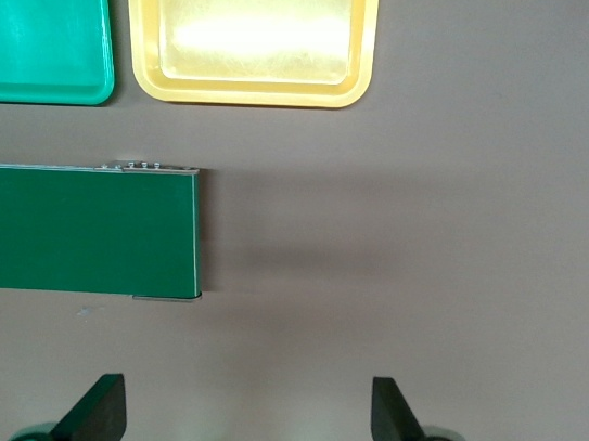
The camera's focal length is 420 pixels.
### What depth does the camera see the spot at (125, 64) at, in mm? A rough figure will do.
492 mm

### What depth does the camera see the spot at (131, 282) at, in mm? A rough figure will do.
493 mm

### What depth does the camera see the spot at (382, 303) at, in mm? A rough figure will do.
573 mm

### What depth does the camera see the spot at (79, 59) at, in mm? A rough figure will do.
489 mm

### What depth does the camera see the spot at (234, 435) at, in mm? A rough figure will do.
641 mm

### What depth does the camera see the spot at (177, 96) at, in mm? A rough figure will do.
477 mm

### Along the viewing direction, how far away is the spot at (444, 238), in mm? A rough figure will do.
546 mm

### Give me the direct distance from the spot at (444, 238) to the spot at (125, 64). Report lengths in mm. A rough figure will do.
447 mm

